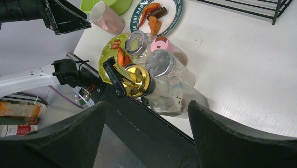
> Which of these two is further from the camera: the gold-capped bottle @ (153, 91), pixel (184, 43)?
pixel (184, 43)
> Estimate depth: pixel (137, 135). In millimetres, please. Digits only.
447
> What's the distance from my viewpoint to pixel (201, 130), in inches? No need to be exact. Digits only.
4
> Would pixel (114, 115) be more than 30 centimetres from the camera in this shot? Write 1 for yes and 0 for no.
1
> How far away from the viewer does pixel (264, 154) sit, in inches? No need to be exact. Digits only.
2
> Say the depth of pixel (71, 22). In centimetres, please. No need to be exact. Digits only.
35
